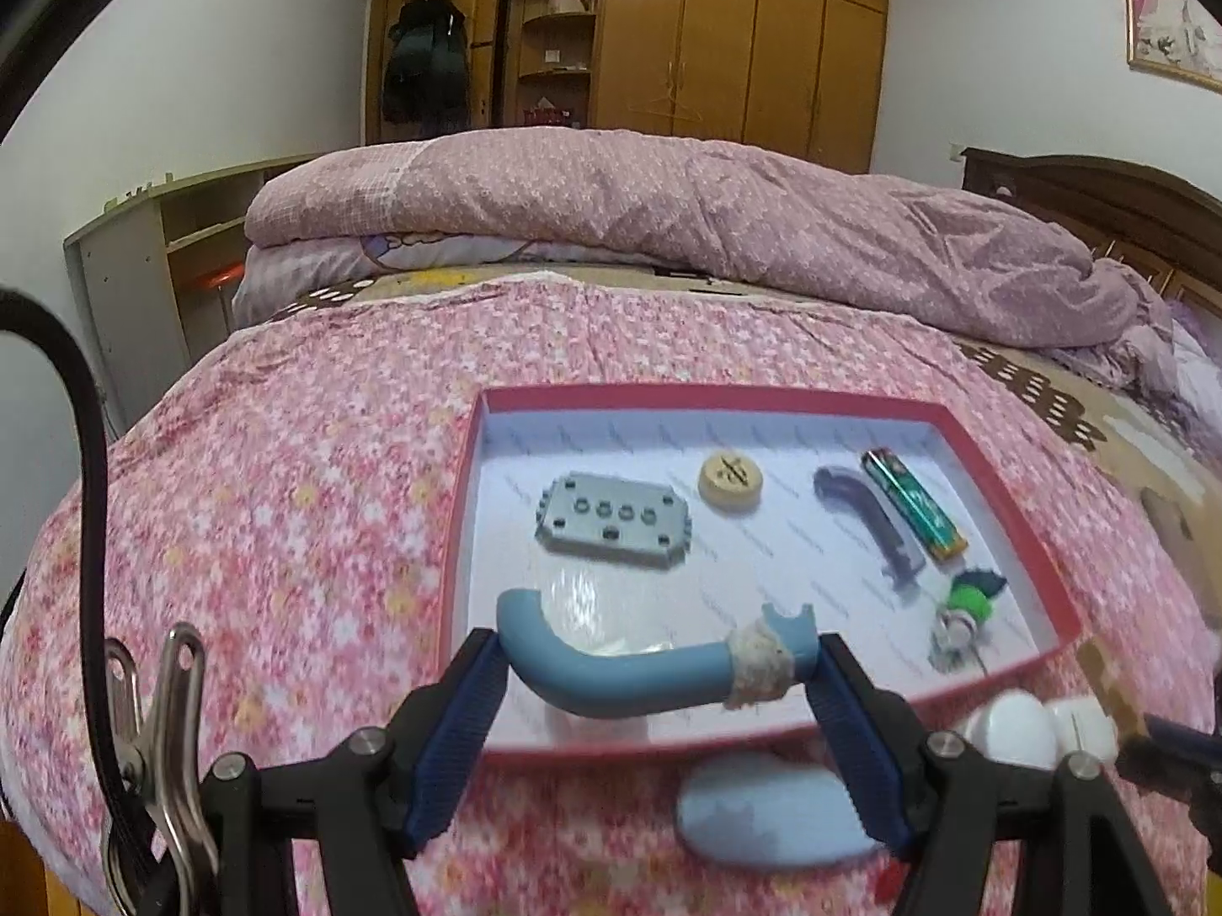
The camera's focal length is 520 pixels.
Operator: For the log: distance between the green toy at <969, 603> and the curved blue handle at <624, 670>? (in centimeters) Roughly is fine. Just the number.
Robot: 18
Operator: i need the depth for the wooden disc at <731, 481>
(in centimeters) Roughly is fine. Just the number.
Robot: 24
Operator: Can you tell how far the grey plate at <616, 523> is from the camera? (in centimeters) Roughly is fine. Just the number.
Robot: 22
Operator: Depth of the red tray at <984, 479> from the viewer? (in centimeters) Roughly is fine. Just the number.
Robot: 26
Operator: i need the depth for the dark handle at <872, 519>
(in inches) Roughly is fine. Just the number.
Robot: 10
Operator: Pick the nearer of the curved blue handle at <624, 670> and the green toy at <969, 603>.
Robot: curved blue handle
